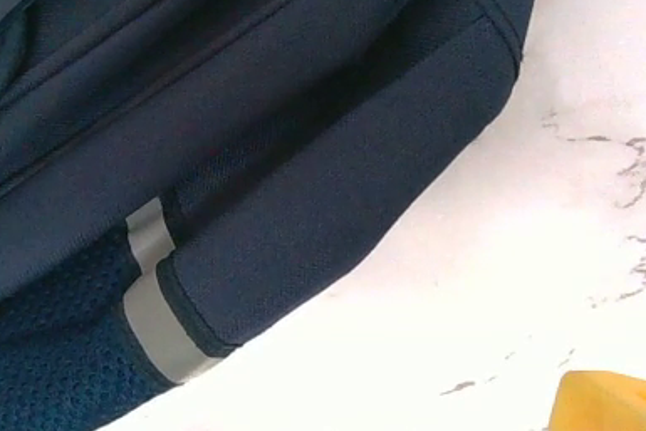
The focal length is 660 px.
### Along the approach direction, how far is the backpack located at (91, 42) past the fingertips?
Roughly 0.046 m ahead of the tips.

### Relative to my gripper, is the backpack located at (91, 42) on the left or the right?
Should be left.

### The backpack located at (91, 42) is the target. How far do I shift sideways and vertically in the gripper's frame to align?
Move 0.025 m left and 0.037 m up.

